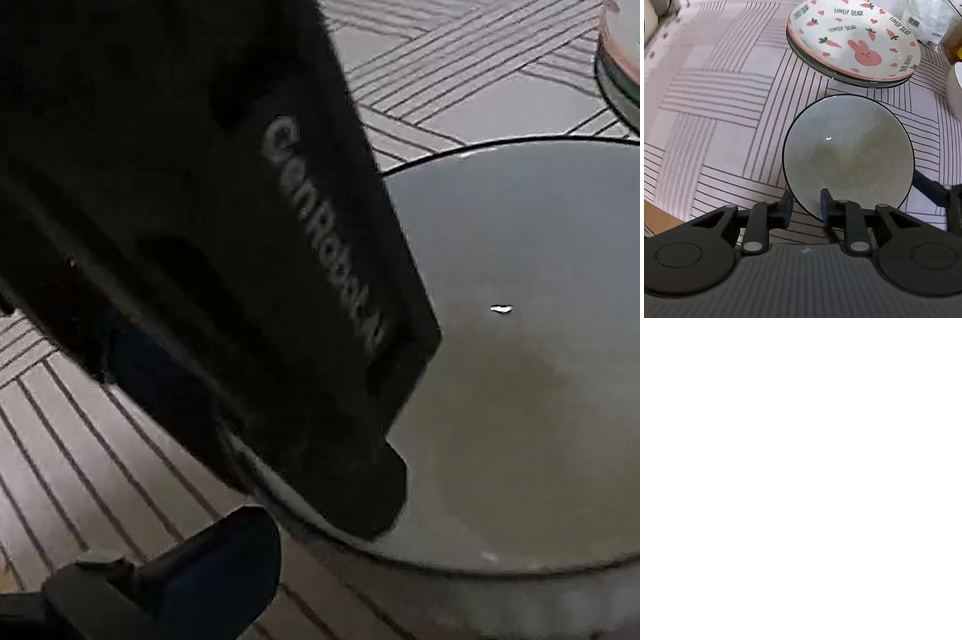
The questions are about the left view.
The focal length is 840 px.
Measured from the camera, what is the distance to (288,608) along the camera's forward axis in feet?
0.592

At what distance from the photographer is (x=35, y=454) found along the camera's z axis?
242 millimetres

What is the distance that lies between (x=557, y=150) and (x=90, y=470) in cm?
15.1

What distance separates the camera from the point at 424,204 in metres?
0.184

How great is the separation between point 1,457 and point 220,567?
0.510 feet

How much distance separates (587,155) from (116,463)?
5.82 inches

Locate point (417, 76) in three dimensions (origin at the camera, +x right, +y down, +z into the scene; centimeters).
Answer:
(4.1, -11.1, 37.2)

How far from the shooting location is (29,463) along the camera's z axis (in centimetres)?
23.9

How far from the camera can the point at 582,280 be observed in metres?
0.175

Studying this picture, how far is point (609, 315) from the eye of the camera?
0.559 ft

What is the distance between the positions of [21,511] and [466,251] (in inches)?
5.64

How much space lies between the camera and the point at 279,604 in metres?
0.182

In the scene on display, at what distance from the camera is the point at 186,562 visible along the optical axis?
0.364 feet

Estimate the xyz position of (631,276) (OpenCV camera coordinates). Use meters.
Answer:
(0.065, -0.009, 0.169)

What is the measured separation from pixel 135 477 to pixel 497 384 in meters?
0.104

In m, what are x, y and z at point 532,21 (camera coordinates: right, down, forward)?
(0.101, -0.150, 0.395)

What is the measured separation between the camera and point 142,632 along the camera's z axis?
8.1 centimetres
